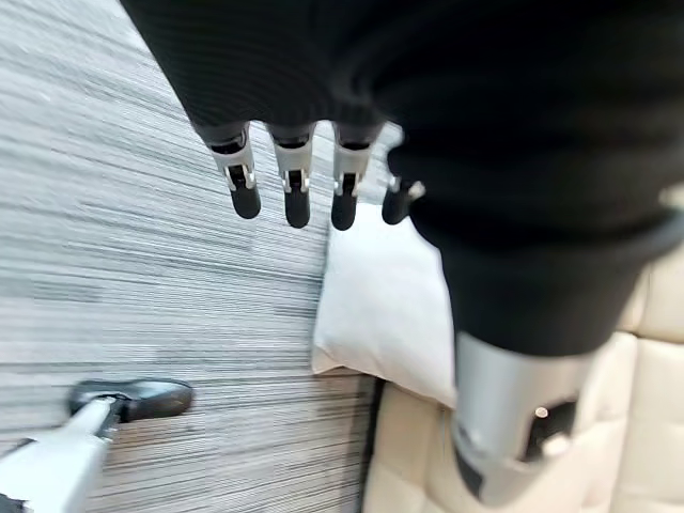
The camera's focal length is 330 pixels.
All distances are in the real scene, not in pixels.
need distance point (506, 482) to point (123, 235) -> 22.6 in.
Which is nearest the camera out of point (172, 317) and point (506, 482)? -> Point (506, 482).
Which lies at the greater depth: point (299, 127) or point (130, 198)? -> Point (130, 198).
Say the depth of point (123, 235). -> 19.8 in.
